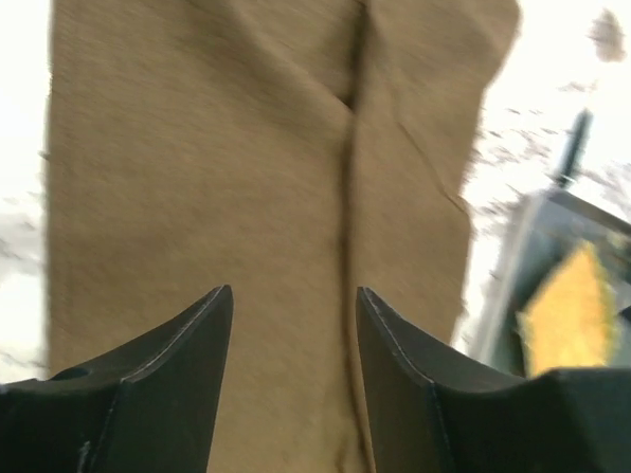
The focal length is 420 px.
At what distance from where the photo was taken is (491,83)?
357 millimetres

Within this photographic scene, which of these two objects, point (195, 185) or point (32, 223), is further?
point (195, 185)

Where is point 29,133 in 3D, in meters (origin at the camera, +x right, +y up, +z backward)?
(-0.131, 0.047, -0.187)

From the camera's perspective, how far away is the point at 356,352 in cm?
32.3

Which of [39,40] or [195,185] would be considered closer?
[39,40]

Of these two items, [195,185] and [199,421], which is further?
[195,185]

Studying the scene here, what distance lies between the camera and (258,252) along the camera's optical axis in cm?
26.5

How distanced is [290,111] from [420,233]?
147 millimetres

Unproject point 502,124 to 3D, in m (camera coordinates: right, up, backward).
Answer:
(0.170, 0.102, -0.378)

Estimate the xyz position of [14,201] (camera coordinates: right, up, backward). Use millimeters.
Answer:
(-140, 16, -189)

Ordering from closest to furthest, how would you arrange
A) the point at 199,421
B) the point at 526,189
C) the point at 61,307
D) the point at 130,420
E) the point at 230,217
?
the point at 130,420 < the point at 199,421 < the point at 61,307 < the point at 230,217 < the point at 526,189

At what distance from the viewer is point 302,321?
296mm

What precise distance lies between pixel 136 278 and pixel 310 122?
0.466ft

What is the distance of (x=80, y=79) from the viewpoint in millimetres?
194

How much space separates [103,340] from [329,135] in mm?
184

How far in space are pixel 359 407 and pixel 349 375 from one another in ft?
0.089

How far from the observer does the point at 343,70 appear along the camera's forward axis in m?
0.273

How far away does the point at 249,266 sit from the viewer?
0.264 meters

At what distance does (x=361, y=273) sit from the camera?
31.2 centimetres

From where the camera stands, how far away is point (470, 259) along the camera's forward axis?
1.239ft

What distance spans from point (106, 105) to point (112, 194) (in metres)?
0.044

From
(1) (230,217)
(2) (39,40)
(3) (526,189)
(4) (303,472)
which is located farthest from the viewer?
(3) (526,189)
